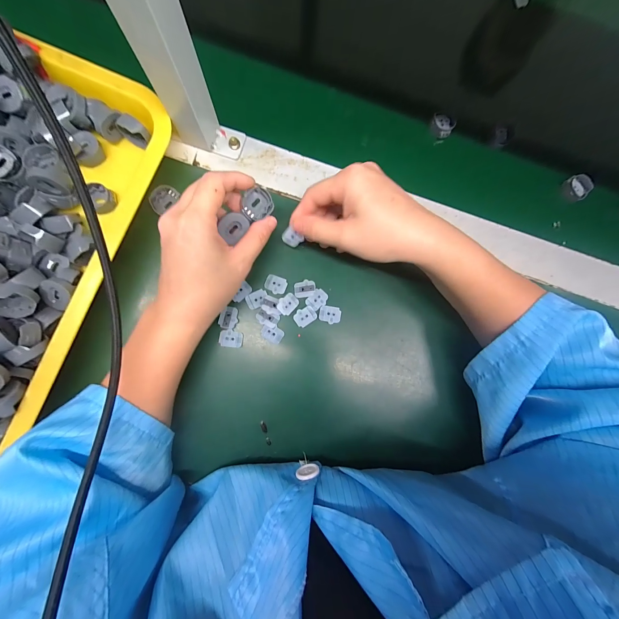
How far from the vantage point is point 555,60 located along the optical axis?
0.655m

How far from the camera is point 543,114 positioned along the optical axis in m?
0.699

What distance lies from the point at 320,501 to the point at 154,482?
133 mm

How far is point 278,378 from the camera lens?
27.3 cm

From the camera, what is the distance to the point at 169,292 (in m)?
0.203

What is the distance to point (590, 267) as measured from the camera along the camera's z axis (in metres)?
0.302

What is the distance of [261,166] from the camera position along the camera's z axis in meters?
0.280

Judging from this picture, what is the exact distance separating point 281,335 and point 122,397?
0.134 m

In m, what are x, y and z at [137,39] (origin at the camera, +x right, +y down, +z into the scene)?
(-0.114, -0.178, 0.176)

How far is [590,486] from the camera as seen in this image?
0.165m

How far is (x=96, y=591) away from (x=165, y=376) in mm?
118

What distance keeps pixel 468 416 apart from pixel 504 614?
0.533 ft

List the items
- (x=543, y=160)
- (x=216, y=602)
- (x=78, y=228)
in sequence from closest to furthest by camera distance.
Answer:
(x=216, y=602)
(x=78, y=228)
(x=543, y=160)

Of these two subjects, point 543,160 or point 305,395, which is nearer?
point 305,395

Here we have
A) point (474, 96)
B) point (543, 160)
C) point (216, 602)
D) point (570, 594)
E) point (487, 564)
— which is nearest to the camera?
point (570, 594)

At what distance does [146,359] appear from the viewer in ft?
0.651

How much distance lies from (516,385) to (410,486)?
0.382 ft

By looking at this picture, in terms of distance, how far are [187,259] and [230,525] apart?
201mm

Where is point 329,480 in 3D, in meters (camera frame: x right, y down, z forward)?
(0.016, 0.141, 0.219)

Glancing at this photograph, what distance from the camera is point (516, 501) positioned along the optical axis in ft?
0.631

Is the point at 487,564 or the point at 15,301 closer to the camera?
the point at 487,564

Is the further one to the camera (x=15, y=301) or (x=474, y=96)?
(x=474, y=96)

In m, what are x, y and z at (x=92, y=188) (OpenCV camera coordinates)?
(-0.205, -0.114, 0.251)
